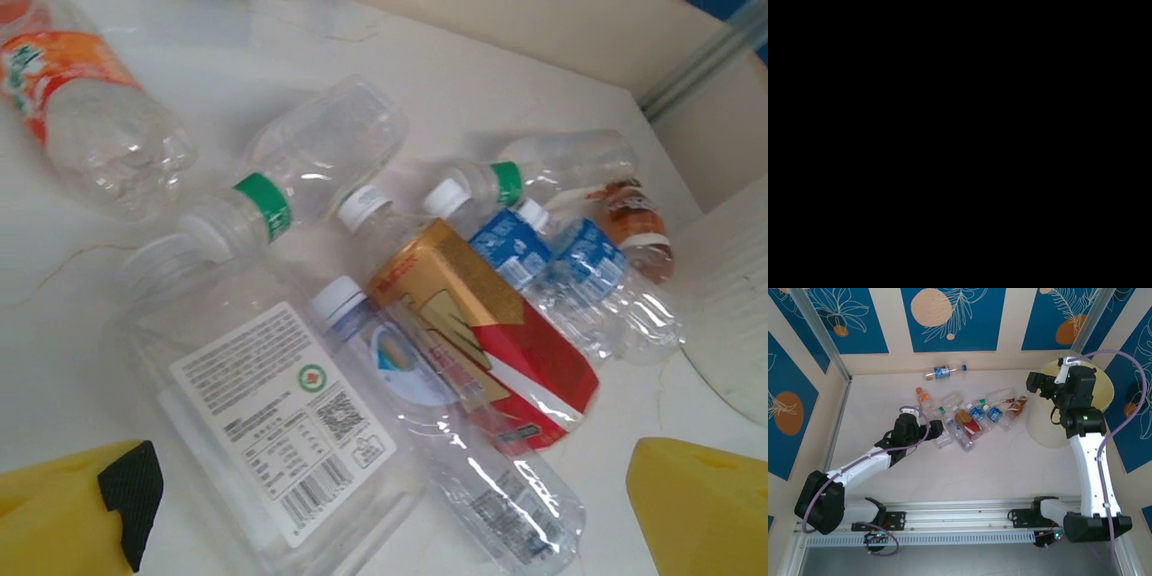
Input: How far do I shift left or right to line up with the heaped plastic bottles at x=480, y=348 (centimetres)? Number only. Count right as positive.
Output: 4.9
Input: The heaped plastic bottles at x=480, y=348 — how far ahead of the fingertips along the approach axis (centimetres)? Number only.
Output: 14.6
